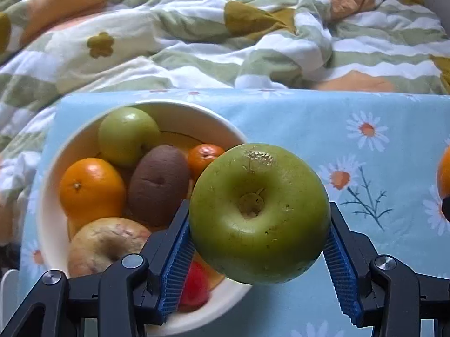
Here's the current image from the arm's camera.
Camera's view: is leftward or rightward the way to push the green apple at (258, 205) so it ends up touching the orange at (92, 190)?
leftward

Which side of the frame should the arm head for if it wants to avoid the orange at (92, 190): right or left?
right

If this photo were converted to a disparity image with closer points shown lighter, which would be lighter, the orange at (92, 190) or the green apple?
the green apple

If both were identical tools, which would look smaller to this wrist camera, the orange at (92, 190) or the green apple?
the orange

